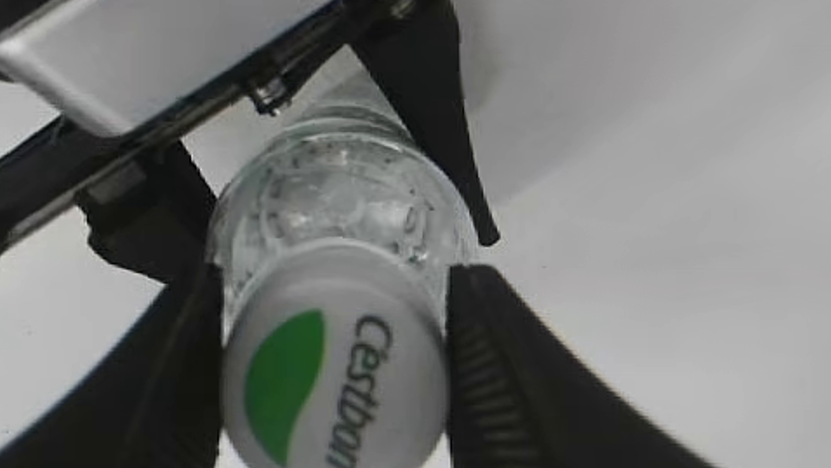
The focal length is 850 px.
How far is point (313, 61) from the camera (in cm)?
18.8
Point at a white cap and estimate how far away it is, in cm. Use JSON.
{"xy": [336, 387], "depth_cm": 10.4}
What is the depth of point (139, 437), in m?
0.077
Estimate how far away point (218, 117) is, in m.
0.276
